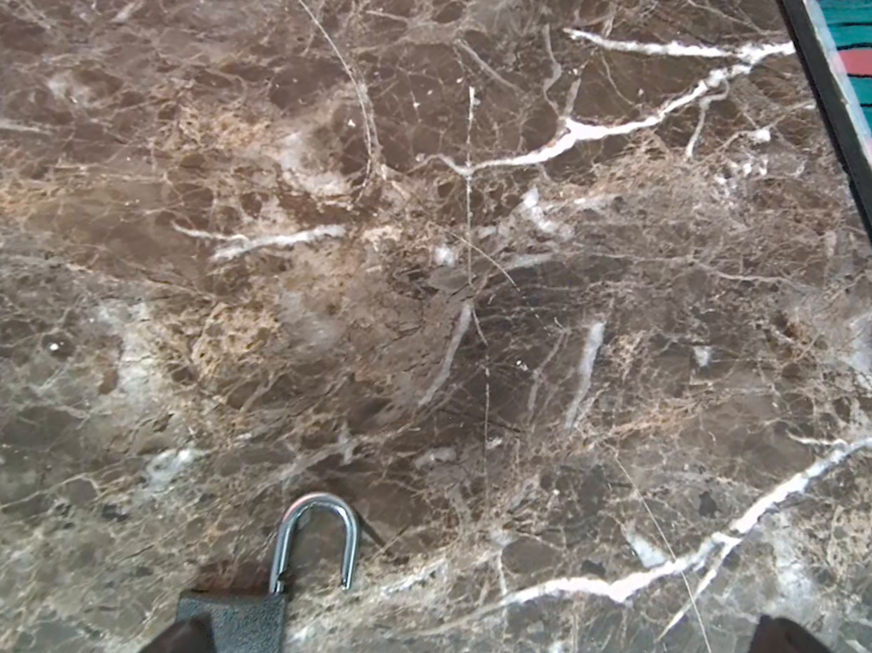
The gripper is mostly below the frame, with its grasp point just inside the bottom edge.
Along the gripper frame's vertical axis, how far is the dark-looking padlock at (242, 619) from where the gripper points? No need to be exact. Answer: 2in down
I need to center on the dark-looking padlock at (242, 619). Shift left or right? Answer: left
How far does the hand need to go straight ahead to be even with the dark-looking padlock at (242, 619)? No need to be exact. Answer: 2in
